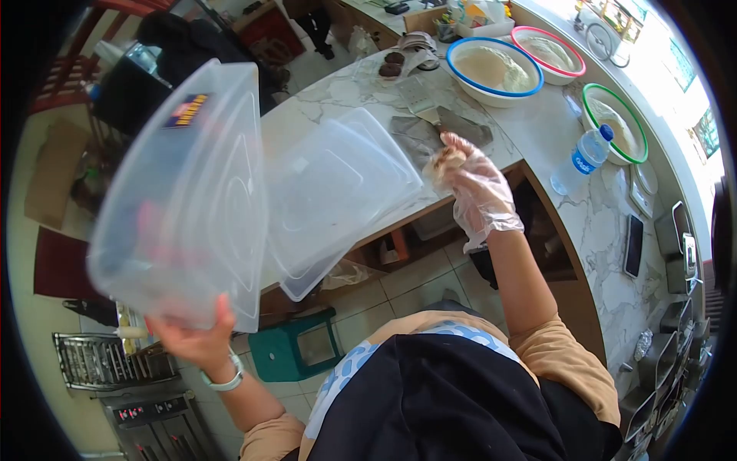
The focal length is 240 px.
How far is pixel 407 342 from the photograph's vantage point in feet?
0.81

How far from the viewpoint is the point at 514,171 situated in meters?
0.51

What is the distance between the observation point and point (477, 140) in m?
0.48

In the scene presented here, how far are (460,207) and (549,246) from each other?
0.62 meters

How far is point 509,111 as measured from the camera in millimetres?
490

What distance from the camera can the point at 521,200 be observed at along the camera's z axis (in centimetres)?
65.3

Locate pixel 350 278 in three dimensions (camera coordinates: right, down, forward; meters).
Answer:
(-0.073, 0.180, 0.965)

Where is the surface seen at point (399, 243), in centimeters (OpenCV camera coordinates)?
(13.9, 3.5, 104.1)

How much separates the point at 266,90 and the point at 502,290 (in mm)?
1865

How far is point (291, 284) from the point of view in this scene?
0.48 meters

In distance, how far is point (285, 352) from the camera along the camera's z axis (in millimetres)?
897

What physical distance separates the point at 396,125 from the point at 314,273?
0.42 meters

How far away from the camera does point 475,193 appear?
257mm

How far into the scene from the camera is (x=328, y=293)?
4.536 ft

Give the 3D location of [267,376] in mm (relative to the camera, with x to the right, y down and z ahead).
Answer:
(-482, 674, 911)
